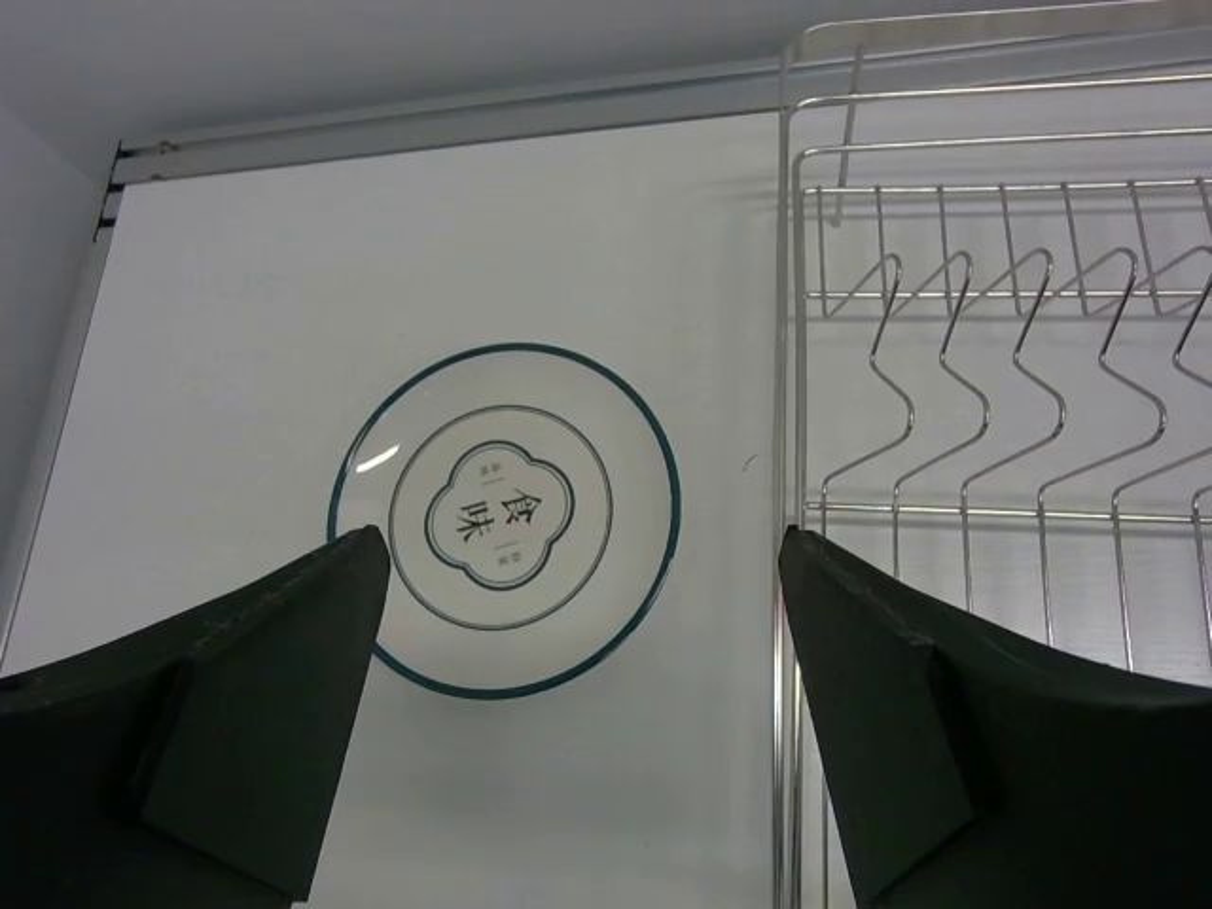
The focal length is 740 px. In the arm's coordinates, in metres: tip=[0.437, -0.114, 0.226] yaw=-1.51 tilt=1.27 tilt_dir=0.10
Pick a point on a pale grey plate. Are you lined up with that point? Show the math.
Pale grey plate: pixel (502, 516)
Going straight down, the gripper lands at: (662, 669)
Gap right in the image ≈ -0.079 m
Gap up in the image ≈ 0.079 m
Image right, in the arm's axes = (cos(yaw), sin(yaw)) = (cos(-1.51), sin(-1.51)) = (0.061, -0.998)
Image up, in the arm's axes = (-sin(yaw), cos(yaw)) = (0.998, 0.061)
Move = gap right · image right + gap up · image up = -0.079 · (0.061, -0.998) + 0.079 · (0.998, 0.061) = (0.074, 0.084) m
Target = tip + move = (0.437, -0.114) + (0.074, 0.084) = (0.511, -0.030) m
Length of the move = √(0.074² + 0.084²) = 0.112 m
Lined up (within 0.02 m)? 0.112 ≥ 0.02, so no
